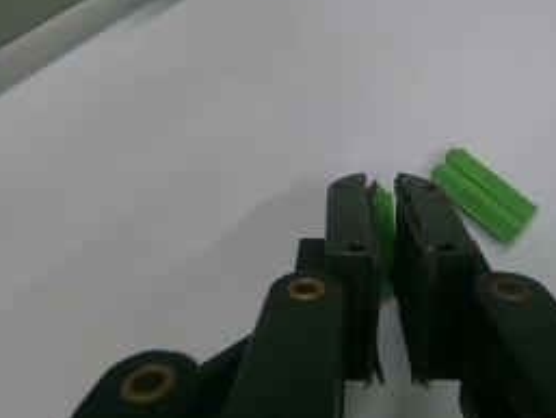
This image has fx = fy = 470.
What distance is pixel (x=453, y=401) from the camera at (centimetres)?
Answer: 9.9 cm
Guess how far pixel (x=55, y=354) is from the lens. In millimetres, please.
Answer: 108 mm
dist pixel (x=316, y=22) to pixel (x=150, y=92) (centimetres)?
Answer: 5.1 cm
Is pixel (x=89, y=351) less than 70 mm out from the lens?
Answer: No
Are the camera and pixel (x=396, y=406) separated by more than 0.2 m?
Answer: No
